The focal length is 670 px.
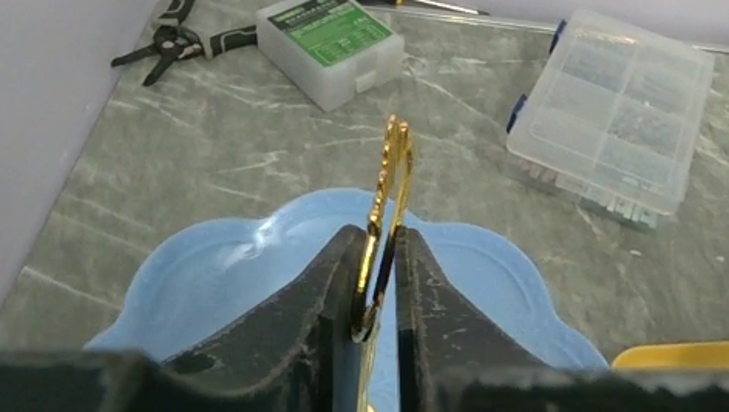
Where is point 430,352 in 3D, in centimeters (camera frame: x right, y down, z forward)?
(0.8, 1.7, 7.9)

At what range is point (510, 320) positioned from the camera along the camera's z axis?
20.9cm

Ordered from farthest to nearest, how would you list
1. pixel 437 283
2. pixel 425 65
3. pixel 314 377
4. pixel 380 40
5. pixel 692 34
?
pixel 692 34, pixel 425 65, pixel 380 40, pixel 437 283, pixel 314 377

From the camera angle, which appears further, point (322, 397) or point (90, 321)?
point (90, 321)

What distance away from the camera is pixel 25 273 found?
1.486 feet

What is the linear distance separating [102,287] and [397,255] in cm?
37.3

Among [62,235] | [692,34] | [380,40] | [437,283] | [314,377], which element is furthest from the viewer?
[692,34]

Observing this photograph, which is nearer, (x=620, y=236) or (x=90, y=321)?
(x=90, y=321)

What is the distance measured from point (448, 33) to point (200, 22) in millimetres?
237

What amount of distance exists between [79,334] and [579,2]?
565mm

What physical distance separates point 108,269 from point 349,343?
0.390 metres

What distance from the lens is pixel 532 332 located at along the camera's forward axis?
0.680 ft

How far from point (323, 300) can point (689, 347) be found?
0.411 metres

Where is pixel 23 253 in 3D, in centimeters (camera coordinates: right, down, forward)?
(-22.8, 3.2, 46.5)

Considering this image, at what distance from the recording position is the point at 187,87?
56.9 cm

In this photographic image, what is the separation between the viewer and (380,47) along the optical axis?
1.823 feet

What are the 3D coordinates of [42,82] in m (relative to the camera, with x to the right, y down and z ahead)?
(-0.222, -0.086, 0.469)

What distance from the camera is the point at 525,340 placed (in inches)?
8.06

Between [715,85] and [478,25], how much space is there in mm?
238

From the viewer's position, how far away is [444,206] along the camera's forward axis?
0.507 m

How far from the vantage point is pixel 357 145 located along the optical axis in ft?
1.776

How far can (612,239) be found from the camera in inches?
19.59

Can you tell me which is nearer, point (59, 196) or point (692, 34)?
point (59, 196)
